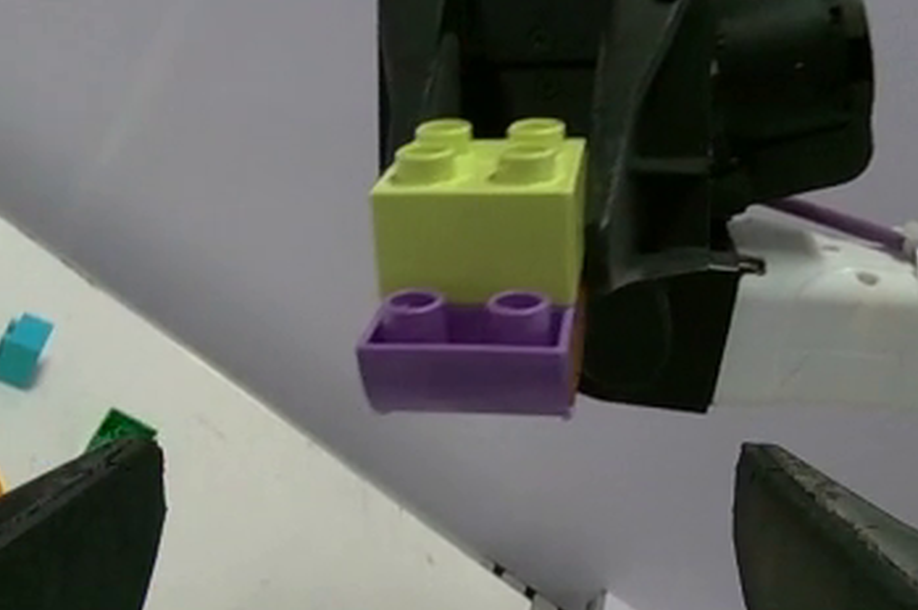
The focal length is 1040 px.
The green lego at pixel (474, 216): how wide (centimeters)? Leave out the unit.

3.3

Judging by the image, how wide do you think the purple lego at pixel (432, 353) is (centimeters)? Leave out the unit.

1.7

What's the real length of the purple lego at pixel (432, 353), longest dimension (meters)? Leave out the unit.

0.032

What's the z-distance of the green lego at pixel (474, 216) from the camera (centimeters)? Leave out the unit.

16.0

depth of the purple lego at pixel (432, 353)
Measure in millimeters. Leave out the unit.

154

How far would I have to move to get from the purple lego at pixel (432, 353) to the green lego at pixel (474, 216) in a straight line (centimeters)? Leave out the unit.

2.3

